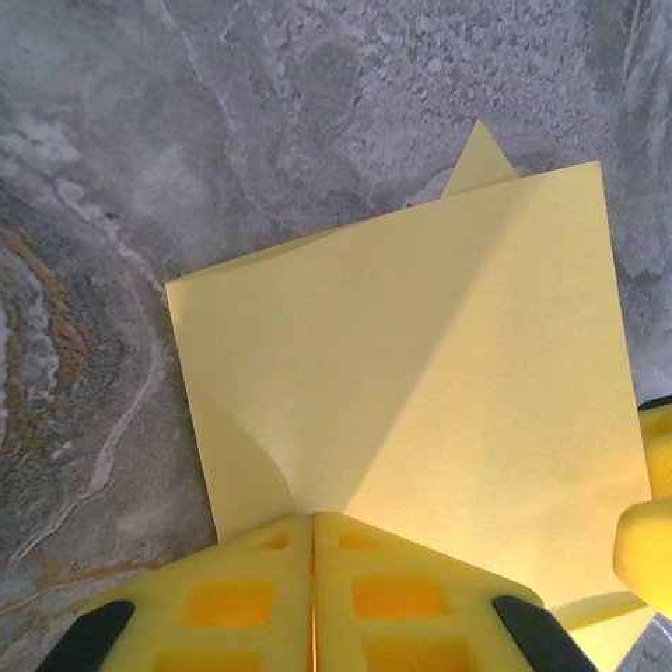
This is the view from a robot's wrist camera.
fingertips to the paper located at <413, 371> - 3.4 cm
